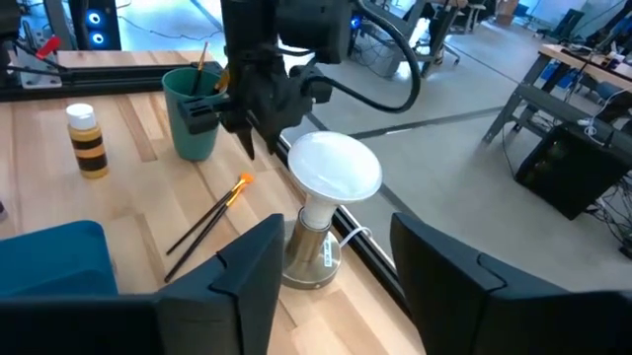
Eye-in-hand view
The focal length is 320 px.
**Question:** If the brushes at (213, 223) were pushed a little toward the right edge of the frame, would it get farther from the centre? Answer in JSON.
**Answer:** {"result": "no"}

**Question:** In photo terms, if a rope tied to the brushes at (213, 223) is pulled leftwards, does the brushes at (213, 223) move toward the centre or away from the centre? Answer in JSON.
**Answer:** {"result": "away from the centre"}

